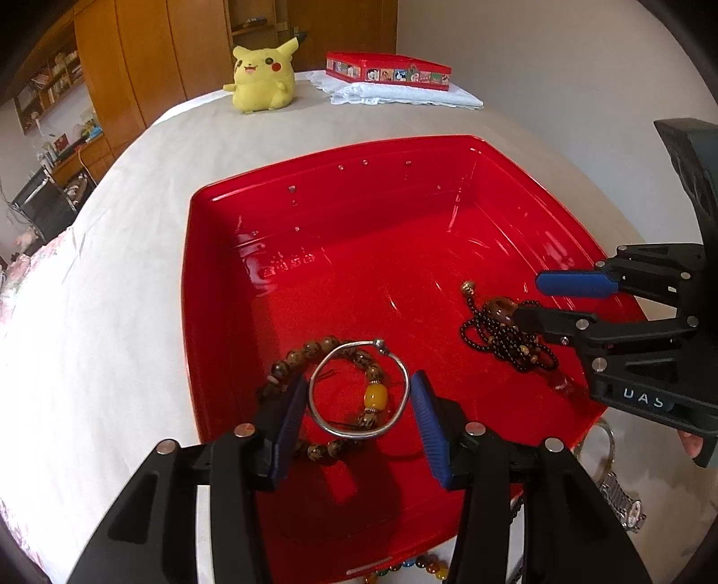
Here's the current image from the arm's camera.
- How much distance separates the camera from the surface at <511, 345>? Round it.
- 16 cm
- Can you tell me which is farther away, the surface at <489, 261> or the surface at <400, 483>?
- The surface at <489, 261>
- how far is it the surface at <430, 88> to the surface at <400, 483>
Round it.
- 71 cm
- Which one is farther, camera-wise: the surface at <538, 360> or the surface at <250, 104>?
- The surface at <250, 104>
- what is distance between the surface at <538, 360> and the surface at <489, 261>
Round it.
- 9 cm
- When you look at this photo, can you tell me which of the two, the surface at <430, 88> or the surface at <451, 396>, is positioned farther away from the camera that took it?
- The surface at <430, 88>
